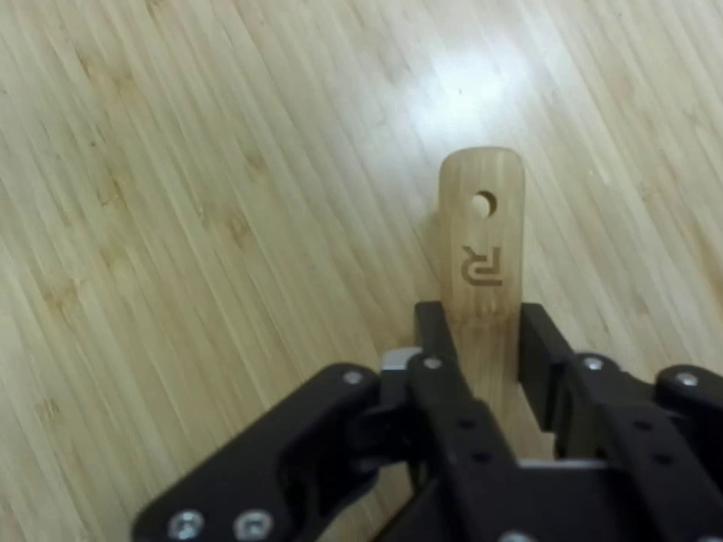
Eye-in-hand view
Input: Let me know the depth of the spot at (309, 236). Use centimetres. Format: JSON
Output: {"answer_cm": 20.6}
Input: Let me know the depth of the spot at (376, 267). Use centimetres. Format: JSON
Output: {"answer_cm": 20.4}
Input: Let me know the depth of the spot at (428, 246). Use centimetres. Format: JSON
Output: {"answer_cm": 20.3}
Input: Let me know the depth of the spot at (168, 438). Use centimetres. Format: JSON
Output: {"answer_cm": 20.9}
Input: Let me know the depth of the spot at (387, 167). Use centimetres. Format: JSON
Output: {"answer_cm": 20.5}
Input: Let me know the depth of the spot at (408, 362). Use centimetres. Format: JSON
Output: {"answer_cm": 12.8}
